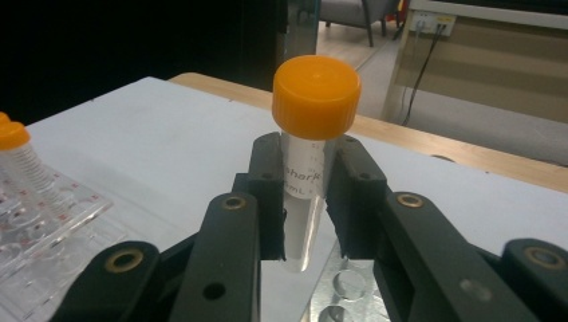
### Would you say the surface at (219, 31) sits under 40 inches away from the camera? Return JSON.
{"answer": false}

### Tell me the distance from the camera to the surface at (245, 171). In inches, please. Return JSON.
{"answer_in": 14.2}

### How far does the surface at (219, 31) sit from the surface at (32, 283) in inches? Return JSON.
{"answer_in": 51.1}

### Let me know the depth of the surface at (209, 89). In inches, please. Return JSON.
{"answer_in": 23.1}

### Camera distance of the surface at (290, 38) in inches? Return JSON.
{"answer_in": 63.7}

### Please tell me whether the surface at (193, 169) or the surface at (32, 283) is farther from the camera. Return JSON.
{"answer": "surface at (193, 169)"}

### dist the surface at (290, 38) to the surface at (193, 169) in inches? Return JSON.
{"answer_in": 56.9}

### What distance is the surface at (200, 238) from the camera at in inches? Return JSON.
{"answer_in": 2.4}

